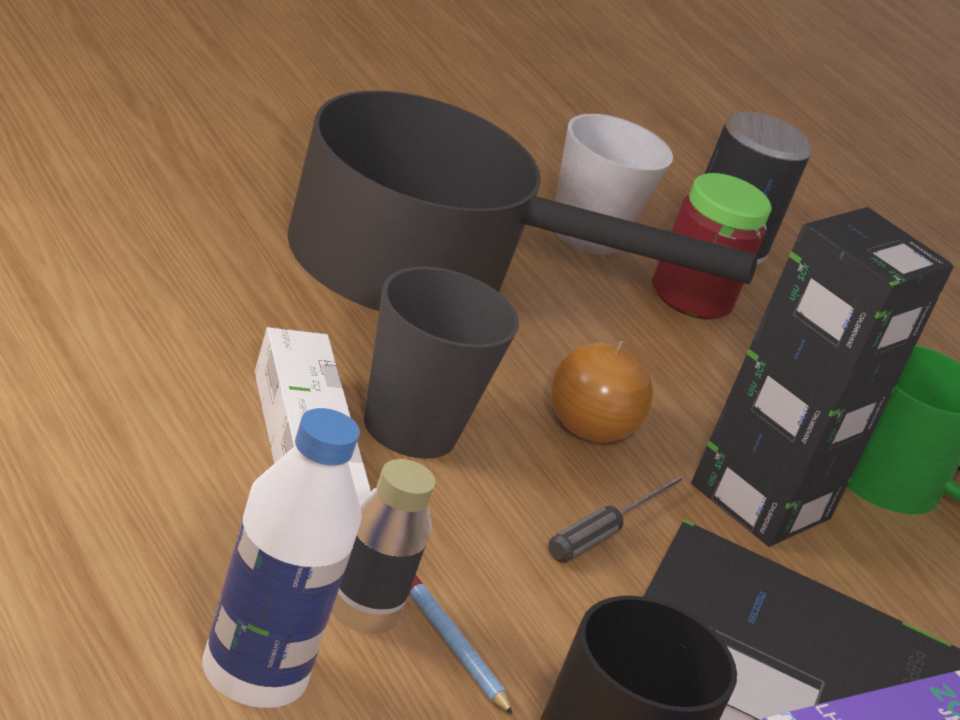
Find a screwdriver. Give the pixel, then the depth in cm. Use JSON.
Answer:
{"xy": [593, 529], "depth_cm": 122.7}

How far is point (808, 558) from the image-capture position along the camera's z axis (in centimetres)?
130.2

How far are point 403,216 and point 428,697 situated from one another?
39.9cm

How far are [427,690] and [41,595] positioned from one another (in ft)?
0.71

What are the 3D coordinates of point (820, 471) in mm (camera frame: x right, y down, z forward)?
(222, 73, 1284)

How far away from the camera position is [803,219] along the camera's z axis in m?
1.74

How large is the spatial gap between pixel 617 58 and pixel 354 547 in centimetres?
94.7

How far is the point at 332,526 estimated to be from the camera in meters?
0.98

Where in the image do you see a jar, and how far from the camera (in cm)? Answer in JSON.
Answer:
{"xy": [720, 222], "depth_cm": 148.4}

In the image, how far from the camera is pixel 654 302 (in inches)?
60.37

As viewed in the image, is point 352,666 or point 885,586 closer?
point 352,666

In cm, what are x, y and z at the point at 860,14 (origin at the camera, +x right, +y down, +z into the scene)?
(43.4, -39.4, 224.4)

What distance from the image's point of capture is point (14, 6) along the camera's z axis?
1.64 metres

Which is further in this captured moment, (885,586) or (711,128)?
(711,128)

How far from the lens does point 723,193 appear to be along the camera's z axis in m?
1.50

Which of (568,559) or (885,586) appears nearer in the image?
(568,559)

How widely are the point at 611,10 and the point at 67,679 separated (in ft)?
3.92

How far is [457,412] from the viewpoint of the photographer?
1249 mm

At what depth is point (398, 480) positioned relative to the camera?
3.518 ft
